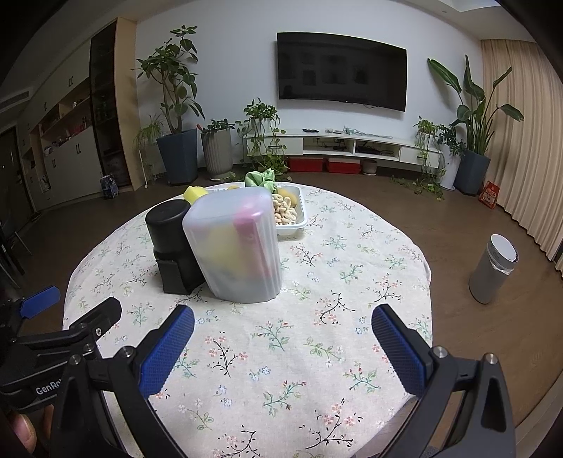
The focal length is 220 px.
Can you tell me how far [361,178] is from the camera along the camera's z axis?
1.931 meters

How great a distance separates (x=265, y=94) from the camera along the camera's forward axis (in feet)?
5.687

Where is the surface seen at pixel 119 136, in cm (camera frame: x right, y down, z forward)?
(-180.1, -120.2, 166.4)

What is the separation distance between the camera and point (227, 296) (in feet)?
0.892

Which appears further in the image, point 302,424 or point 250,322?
point 250,322

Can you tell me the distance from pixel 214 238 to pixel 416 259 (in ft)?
1.054

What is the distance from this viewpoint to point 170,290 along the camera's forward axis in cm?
28.2

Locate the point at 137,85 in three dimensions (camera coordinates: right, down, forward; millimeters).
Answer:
(-1685, -1853, 1561)

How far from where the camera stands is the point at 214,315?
25.9cm

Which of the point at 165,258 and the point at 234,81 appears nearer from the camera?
the point at 165,258

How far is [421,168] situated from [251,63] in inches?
80.64

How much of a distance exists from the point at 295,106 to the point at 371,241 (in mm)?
1970

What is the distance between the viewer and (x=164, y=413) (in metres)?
0.147

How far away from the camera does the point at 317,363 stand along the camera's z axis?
8.05 inches

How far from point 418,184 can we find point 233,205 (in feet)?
7.414

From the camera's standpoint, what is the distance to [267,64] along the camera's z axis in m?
1.547

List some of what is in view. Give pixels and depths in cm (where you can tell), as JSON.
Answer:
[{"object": "grey cylindrical bin", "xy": [494, 270]}, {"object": "white tray", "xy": [299, 215], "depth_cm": 41.9}]

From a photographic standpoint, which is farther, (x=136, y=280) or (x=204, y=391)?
(x=136, y=280)
